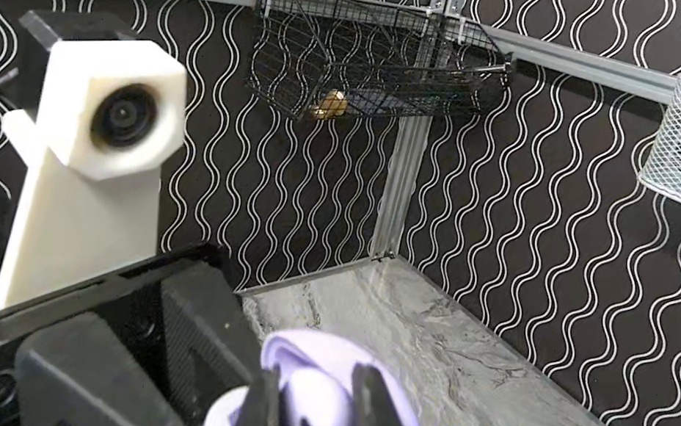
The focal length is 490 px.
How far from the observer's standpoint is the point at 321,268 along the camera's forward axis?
0.90 metres

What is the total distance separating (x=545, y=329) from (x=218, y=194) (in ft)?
1.65

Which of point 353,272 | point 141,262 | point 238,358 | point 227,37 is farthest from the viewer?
point 353,272

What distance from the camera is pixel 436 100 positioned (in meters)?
0.78

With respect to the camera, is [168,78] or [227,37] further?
[227,37]

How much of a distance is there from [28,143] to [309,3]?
0.52 meters

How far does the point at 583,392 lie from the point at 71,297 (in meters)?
0.73

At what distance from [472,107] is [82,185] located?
72.9 centimetres

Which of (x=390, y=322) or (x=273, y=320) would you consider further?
(x=390, y=322)

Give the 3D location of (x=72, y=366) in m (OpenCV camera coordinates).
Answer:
(-0.068, 0.035, 0.129)

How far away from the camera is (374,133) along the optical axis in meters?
0.83

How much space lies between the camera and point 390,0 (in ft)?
2.36

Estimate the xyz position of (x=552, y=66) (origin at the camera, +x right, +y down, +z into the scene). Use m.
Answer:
(0.289, -0.191, 0.667)

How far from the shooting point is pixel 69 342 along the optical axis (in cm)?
13.5

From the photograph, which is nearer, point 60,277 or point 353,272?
point 60,277

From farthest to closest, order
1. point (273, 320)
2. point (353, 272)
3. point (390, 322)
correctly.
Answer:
point (353, 272) → point (390, 322) → point (273, 320)

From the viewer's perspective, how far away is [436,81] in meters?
0.73

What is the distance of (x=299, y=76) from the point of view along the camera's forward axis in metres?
0.68

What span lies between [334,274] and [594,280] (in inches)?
14.48

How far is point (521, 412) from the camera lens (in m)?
0.66

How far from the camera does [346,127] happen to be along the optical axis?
786mm

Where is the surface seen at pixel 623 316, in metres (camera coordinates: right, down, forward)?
(0.359, 0.116, 0.682)

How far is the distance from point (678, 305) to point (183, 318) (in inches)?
25.93
